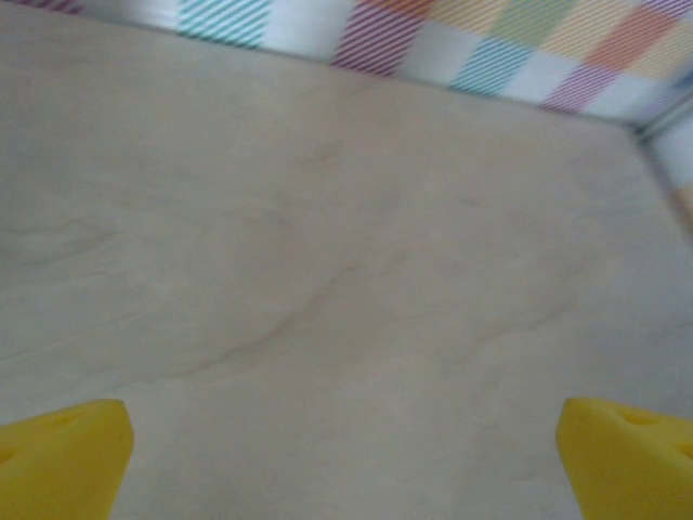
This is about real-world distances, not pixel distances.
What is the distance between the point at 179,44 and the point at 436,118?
12.24 inches

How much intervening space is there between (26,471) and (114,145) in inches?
13.91

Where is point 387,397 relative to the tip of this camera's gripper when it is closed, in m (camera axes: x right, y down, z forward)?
(0.038, 0.076, 0.256)

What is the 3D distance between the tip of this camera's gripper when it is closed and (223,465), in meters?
0.231

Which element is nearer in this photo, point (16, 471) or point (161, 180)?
point (16, 471)

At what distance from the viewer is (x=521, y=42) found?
1.777ft

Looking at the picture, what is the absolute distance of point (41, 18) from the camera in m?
0.389

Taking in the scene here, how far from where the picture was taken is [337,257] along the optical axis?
392 millimetres

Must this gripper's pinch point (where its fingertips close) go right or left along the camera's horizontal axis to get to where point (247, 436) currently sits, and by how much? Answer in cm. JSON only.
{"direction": "left", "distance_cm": 6.6}

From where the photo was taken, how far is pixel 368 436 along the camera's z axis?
12.96 inches

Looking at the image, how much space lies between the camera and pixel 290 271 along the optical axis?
36.8 cm

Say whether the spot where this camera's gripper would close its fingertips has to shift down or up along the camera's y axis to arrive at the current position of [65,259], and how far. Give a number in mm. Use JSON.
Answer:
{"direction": "up", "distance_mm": 37}

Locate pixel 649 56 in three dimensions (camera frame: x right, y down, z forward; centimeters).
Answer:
(44.7, -29.6, 60.9)

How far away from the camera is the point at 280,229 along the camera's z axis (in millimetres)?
383

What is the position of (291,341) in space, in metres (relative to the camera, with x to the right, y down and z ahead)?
(-0.039, 0.064, 0.340)

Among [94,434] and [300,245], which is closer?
[94,434]

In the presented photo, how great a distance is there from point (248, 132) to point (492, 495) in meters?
0.391

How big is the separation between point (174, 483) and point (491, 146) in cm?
51.0

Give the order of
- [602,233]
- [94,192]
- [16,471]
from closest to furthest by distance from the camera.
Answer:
[16,471] < [94,192] < [602,233]

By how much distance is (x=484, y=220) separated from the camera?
0.489 metres

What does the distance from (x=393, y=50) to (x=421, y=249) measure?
0.854ft

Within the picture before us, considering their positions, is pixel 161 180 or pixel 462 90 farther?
pixel 462 90

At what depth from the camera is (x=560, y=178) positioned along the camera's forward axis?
0.585 m

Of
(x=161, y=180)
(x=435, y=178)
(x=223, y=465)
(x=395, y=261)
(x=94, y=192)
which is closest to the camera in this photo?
(x=223, y=465)

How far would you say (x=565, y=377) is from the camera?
1.409 ft

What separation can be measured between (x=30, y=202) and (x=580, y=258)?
57.1cm

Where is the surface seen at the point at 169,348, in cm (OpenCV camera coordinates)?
(-12.3, 6.2, 30.4)
